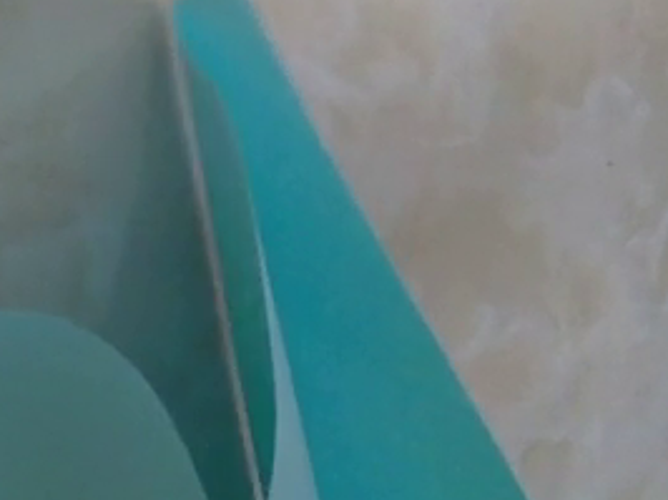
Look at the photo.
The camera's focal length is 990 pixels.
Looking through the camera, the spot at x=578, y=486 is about 203 mm away.
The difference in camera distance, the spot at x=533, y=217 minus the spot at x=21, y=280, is 75 mm.
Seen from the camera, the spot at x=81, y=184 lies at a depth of 116 mm.
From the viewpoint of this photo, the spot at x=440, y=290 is 166 mm away.
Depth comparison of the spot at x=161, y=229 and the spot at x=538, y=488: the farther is the spot at x=538, y=488.
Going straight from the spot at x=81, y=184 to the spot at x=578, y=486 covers 131 mm.
